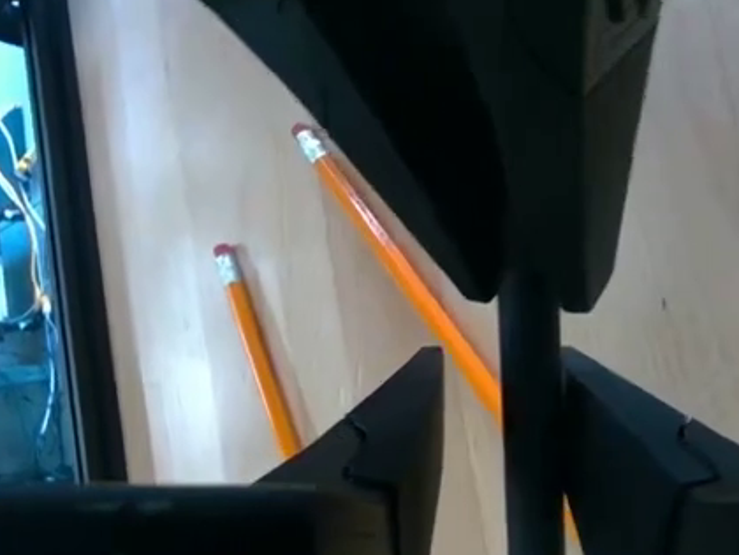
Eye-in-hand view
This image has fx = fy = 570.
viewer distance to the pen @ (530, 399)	8 cm.
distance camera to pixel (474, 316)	18 cm.
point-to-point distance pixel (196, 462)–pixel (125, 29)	24 cm.
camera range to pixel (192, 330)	29 cm.
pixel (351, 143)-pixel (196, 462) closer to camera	Pixel (351, 143).
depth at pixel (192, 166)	29 cm.
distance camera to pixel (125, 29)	34 cm.
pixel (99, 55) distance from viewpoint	36 cm.
